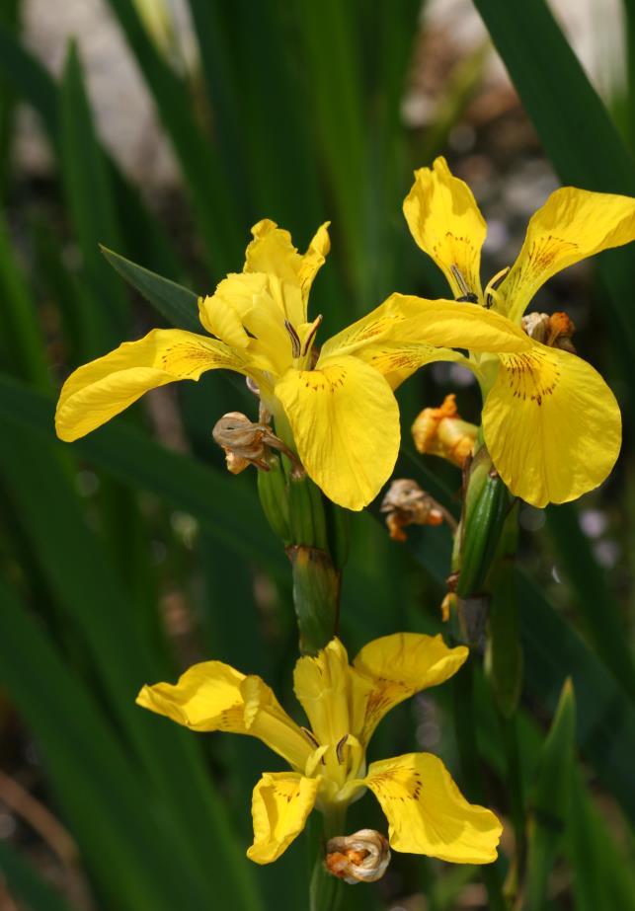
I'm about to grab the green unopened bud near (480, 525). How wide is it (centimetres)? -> 0.9cm
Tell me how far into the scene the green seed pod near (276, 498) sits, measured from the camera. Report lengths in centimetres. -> 38.3cm
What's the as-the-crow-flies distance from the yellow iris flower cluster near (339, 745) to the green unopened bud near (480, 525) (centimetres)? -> 5.9cm
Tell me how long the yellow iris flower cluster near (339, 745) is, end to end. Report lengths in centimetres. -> 8.4cm
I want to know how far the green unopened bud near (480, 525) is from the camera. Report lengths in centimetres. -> 38.2cm
